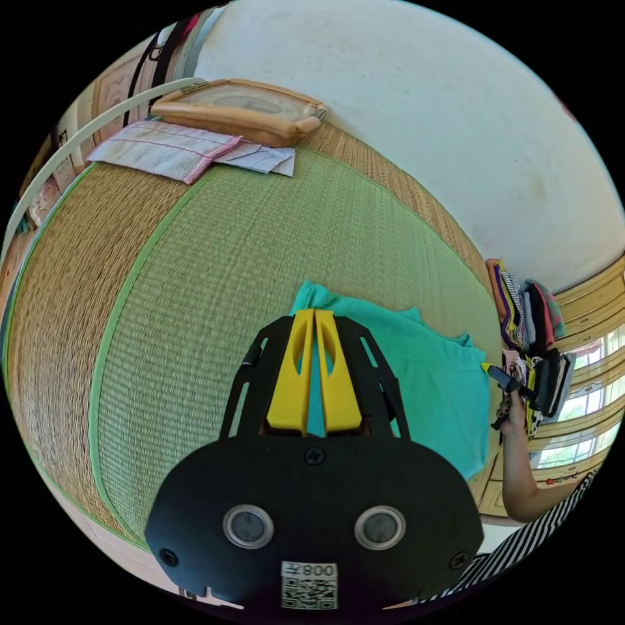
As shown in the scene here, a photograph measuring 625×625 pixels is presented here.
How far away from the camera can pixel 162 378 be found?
0.21 metres

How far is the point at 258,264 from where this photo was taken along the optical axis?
33.0 centimetres

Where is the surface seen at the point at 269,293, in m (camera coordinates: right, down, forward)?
(-0.083, -0.044, 0.326)

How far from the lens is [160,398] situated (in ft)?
0.66

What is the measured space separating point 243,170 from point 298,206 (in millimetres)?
182

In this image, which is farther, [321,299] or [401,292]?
[401,292]

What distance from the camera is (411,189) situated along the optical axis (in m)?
0.77

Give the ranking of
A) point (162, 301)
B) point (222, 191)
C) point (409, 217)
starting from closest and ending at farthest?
point (162, 301) → point (222, 191) → point (409, 217)

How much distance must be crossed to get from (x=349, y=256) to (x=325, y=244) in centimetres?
6.7

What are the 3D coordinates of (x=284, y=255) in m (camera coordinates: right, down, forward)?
(-0.063, -0.127, 0.359)

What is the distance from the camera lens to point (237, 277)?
307 millimetres

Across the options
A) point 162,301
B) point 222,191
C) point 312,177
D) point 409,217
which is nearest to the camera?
point 162,301

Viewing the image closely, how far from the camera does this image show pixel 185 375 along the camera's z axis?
0.756 ft

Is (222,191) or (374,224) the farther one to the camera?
(374,224)

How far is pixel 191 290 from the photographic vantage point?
26.6 cm

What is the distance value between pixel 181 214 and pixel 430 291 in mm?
720

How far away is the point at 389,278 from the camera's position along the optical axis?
0.47 metres

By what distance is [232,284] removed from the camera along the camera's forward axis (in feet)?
0.98

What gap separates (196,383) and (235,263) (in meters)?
0.21

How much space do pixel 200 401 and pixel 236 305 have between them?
0.545 ft

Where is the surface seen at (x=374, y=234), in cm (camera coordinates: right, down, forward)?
(17.5, -24.8, 49.9)

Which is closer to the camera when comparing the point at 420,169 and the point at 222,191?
the point at 222,191

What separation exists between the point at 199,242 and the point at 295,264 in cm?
19.6
